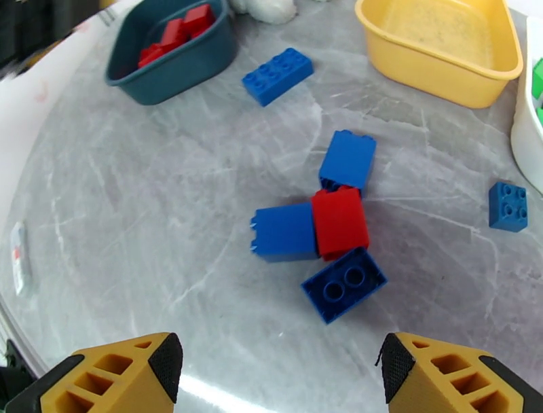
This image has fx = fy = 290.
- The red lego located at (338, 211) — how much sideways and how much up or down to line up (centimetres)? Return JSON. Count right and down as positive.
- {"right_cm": 4, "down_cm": 0}
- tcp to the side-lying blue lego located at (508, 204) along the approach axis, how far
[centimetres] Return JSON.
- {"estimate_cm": 8}
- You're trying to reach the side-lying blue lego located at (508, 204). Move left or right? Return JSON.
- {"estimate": "right"}
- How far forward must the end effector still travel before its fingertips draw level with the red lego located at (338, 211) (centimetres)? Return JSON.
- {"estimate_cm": 10}
